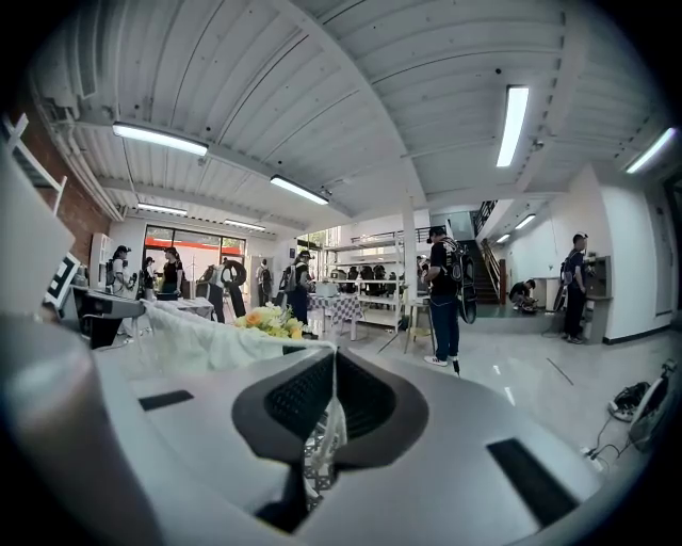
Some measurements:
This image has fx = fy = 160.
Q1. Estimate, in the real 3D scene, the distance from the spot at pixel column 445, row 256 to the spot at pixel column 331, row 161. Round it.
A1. 2.1 m

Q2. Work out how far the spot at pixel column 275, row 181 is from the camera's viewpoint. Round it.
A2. About 2.2 m from the camera.

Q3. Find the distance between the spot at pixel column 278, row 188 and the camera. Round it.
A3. I'd say 3.0 m.

